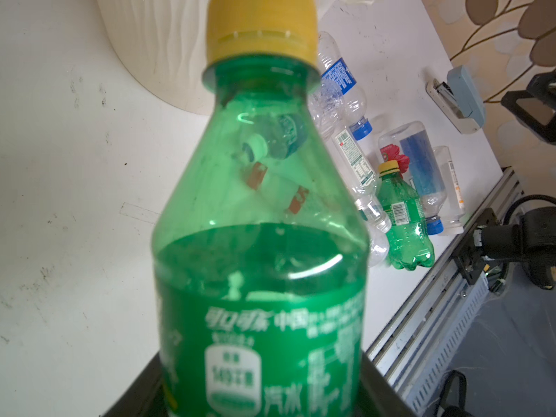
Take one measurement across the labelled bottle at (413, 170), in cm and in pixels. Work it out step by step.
Physical size ~ 17.6 cm
Opposite edges: (398, 127), (435, 234)
Size in pixels = sqrt((435 - 398)**2 + (234 - 127)**2) = 113 px
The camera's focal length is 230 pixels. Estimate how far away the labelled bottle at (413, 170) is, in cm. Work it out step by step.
Depth = focal length * physical size / size in pixels = 230 * 17.6 / 113 = 35.8 cm
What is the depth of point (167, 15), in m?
0.174
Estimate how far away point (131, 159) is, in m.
0.255
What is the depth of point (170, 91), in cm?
25.9
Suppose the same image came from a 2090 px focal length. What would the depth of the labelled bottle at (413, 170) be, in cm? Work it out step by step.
Depth = focal length * physical size / size in pixels = 2090 * 17.6 / 113 = 325.5 cm
